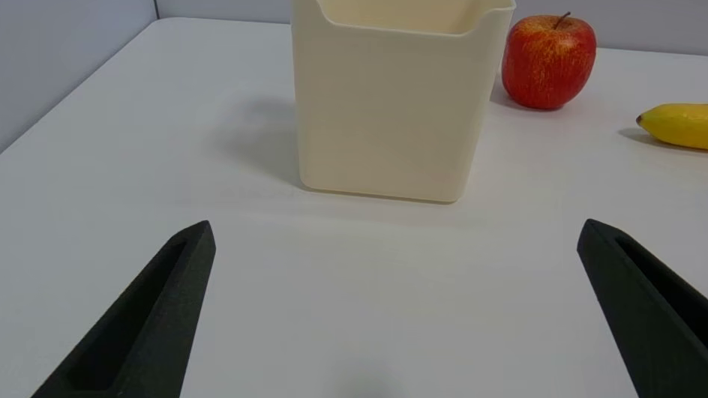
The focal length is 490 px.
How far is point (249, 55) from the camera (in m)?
0.51
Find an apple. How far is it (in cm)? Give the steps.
Location: (550, 43)
Edge pixels: (543, 109), (554, 16)
Apparent span = √((554 - 543)² + (109 - 16)²) = 94 px
Real span ≈ 7.9 cm
Distance from the camera = focal length × real span / apparent span = 490 × 7.9 / 94 = 41.2 cm
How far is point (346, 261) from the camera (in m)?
0.27
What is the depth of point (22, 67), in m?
0.36
